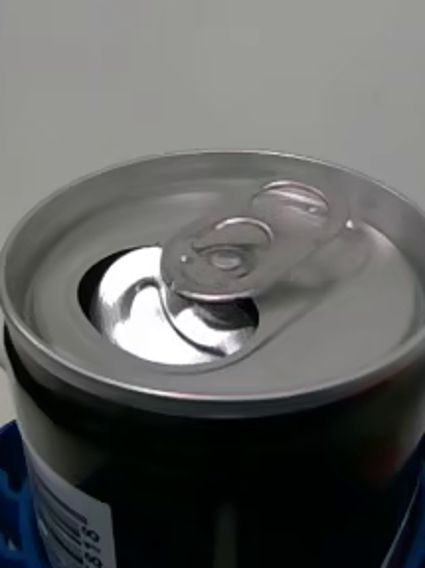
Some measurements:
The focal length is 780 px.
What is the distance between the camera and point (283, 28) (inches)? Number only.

11.8

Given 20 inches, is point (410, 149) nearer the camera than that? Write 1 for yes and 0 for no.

1

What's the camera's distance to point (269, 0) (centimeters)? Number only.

29.9

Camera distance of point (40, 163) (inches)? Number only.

19.0

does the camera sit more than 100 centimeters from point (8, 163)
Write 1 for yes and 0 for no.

0

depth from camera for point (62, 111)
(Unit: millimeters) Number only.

441

